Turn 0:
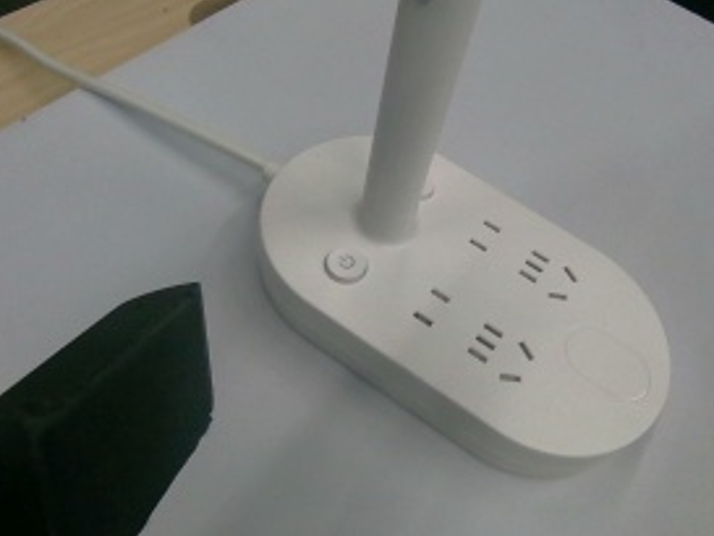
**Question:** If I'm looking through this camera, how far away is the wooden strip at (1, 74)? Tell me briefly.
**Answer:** Around 32.9 centimeters.

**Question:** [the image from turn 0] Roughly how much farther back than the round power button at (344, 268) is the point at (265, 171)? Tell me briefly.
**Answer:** by 4.1 centimeters

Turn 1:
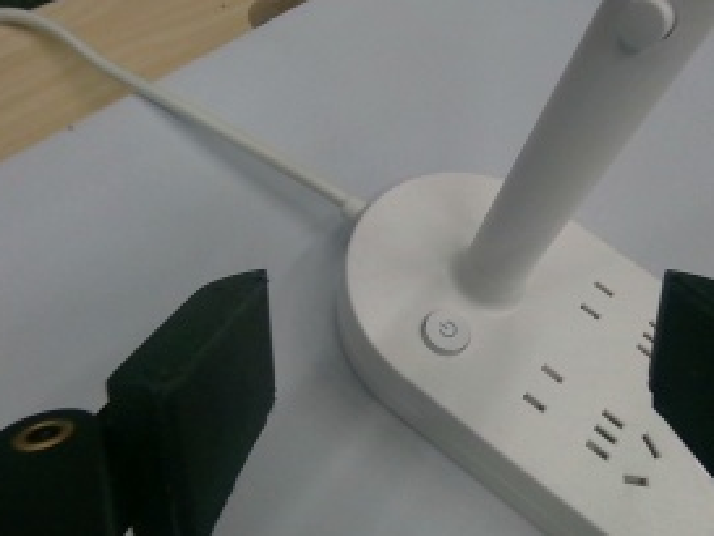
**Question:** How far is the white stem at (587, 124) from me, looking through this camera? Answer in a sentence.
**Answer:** I'd say 12.4 centimeters.

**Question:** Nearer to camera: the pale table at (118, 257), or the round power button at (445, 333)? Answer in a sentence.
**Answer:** It's the round power button.

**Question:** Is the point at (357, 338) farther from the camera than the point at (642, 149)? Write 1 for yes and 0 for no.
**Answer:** 0

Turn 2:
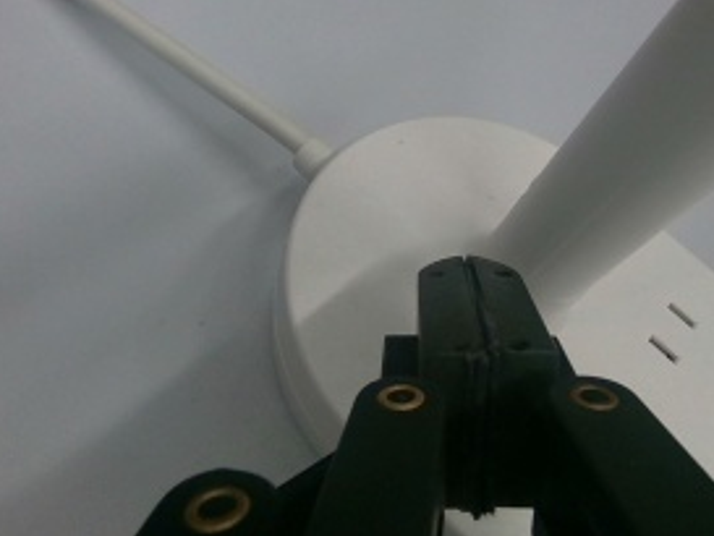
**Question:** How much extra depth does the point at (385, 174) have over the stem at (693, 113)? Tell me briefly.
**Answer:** 6.4 centimeters.

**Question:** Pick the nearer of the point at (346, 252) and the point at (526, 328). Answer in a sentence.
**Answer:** It looks like the point at (526, 328) is nearer.

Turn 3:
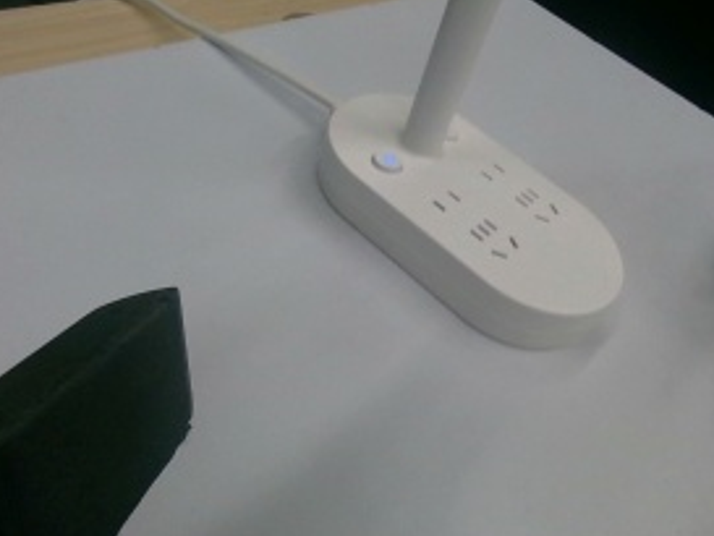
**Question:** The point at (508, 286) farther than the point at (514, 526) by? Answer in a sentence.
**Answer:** That's about 3.9 centimeters.

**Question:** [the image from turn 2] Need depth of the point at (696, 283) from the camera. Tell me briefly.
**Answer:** 13.8 centimeters from the camera.

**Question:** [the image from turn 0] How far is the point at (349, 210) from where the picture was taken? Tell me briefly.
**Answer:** Somewhere near 23.5 centimeters.

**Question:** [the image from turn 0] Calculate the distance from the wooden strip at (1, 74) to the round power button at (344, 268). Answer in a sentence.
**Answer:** I get 24.4 centimeters.

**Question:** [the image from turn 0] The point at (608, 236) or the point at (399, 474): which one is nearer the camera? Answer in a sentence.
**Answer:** It's the point at (399, 474).

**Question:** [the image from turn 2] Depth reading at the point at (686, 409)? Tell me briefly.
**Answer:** Roughly 11.9 centimeters from the viewpoint.

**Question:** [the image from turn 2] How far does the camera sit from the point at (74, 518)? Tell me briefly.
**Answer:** Approximately 11.4 centimeters.

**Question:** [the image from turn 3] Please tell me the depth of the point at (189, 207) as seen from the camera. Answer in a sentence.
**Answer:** The point at (189, 207) sits about 28.3 centimeters away.

